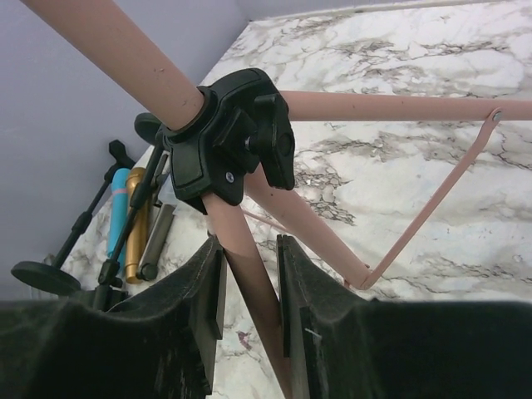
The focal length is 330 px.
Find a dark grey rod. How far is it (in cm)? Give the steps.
Pixel: (156, 241)
Edges: (144, 280), (169, 205)
Span in pixels = √((169 - 144)² + (280 - 205)²) = 79 px
Physical span ≈ 12.3 cm
Distance from the camera = focal length × physical span / span in pixels = 330 × 12.3 / 79 = 51.4 cm
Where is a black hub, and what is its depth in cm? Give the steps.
Pixel: (229, 141)
Edges: (170, 156), (289, 124)
Span in pixels = √((289 - 170)² + (156 - 124)²) = 123 px
Physical span ≈ 5.1 cm
Distance from the camera = focal length × physical span / span in pixels = 330 × 5.1 / 123 = 13.7 cm
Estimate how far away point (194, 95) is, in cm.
12.9
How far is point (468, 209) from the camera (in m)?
0.288
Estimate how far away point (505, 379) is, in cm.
2.8
